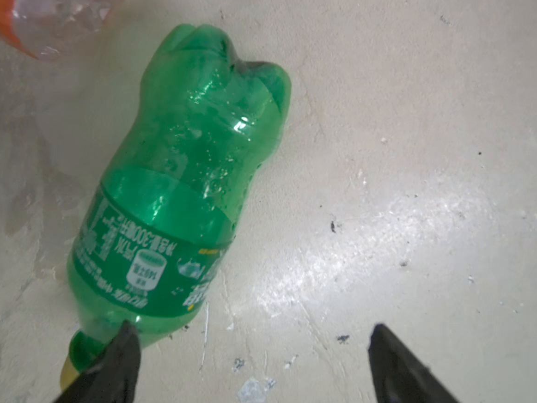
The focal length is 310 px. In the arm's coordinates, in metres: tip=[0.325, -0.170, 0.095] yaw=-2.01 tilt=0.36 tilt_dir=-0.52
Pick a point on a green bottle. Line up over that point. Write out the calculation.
Green bottle: pixel (155, 236)
Going straight down, the gripper lands at: (246, 242)
Error right in the picture: about -0.033 m
Error up in the picture: about 0.025 m
Picture right, in the arm's axes = (cos(yaw), sin(yaw)) = (cos(-2.01), sin(-2.01)) = (-0.425, -0.905)
Picture up, in the arm's axes = (-sin(yaw), cos(yaw)) = (0.905, -0.425)
Move = error right * picture right + error up * picture up = -0.033 * (-0.425, -0.905) + 0.025 * (0.905, -0.425) = (0.037, 0.019) m
New position = tip + move = (0.325, -0.170) + (0.037, 0.019) = (0.362, -0.151) m
Distance to move = sqrt(0.037^2 + 0.019^2) = 0.042 m
Already lined up (within 0.02 m)? 0.042 >= 0.02, so no
